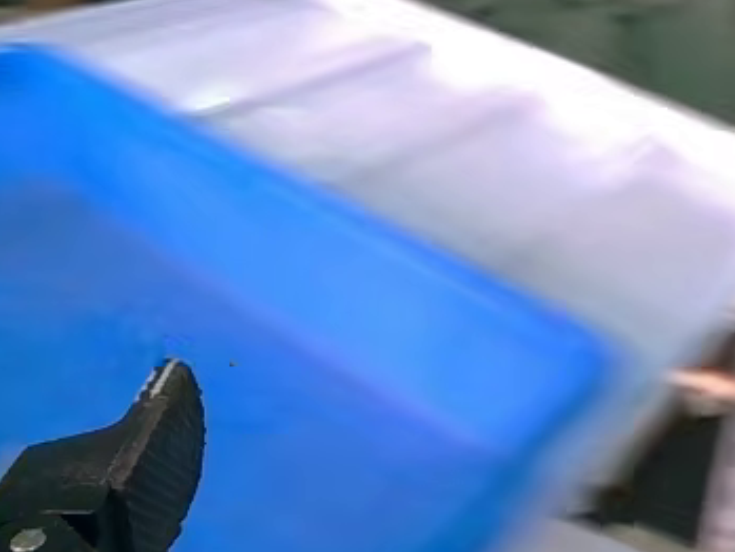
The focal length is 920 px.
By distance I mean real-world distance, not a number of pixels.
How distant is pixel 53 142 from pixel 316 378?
7.99 inches

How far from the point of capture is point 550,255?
0.498m

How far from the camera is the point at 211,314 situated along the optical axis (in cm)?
41.0

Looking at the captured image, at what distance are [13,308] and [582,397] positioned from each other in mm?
244

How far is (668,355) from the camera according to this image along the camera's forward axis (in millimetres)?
403

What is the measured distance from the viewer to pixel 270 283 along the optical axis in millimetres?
408

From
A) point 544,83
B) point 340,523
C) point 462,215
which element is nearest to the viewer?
point 340,523

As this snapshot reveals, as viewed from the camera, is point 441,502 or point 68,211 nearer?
point 441,502

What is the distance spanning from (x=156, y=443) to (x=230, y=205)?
0.282 metres

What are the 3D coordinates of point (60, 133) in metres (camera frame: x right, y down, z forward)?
(-0.152, -0.070, 0.478)

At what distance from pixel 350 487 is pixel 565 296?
0.586ft

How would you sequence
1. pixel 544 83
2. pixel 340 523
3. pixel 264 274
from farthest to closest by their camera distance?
1. pixel 544 83
2. pixel 264 274
3. pixel 340 523

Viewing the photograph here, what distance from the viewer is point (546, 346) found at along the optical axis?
1.054ft

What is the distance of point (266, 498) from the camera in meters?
0.326

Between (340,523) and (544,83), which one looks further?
(544,83)

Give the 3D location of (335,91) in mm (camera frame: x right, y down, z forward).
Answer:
(-22, -137, 704)

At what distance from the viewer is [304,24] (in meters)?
0.816

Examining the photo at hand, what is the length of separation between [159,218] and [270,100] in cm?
25.7

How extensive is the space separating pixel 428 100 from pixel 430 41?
0.099 metres

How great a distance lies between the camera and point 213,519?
31.6 cm

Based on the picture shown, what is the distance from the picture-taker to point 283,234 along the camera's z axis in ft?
1.296

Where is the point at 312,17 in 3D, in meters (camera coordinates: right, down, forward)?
(-0.045, -0.225, 0.830)

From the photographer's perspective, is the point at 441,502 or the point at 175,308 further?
the point at 175,308
